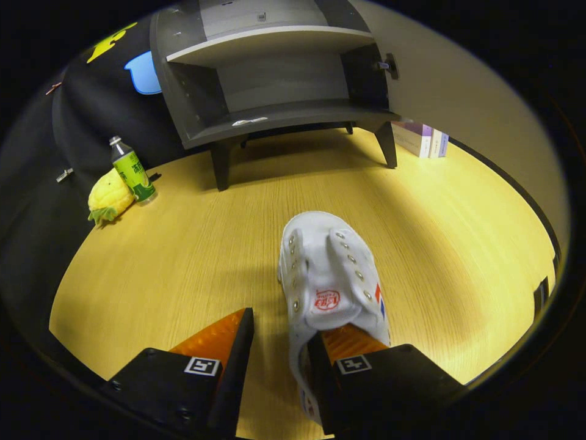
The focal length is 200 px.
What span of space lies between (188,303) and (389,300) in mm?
195

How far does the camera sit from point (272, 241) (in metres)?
0.23

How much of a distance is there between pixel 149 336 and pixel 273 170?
0.37 meters

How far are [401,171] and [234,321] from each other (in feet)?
1.20

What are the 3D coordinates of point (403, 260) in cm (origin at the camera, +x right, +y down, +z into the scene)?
(11.4, 4.5, 17.9)

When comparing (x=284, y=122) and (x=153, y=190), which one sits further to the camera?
(x=153, y=190)

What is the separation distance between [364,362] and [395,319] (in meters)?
0.10

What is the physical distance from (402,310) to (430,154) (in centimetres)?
41.4

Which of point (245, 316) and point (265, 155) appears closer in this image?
point (245, 316)

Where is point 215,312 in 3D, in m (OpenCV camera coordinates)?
(-0.072, 0.100, 0.160)

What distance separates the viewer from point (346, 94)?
0.43m

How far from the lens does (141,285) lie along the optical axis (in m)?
0.19

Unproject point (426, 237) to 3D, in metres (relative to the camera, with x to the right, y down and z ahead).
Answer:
(0.157, 0.021, 0.195)

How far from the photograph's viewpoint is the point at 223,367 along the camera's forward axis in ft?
0.20

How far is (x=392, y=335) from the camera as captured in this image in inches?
4.76

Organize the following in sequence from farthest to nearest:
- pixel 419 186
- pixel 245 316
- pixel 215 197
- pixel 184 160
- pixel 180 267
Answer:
pixel 184 160
pixel 215 197
pixel 419 186
pixel 180 267
pixel 245 316

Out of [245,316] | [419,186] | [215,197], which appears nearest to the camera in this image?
[245,316]

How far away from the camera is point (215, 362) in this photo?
0.198 feet

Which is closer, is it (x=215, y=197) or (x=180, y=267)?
(x=180, y=267)

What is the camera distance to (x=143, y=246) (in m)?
0.26

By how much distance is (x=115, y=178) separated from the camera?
1.045 ft

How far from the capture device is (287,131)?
587 mm

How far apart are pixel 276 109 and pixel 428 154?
1.151ft
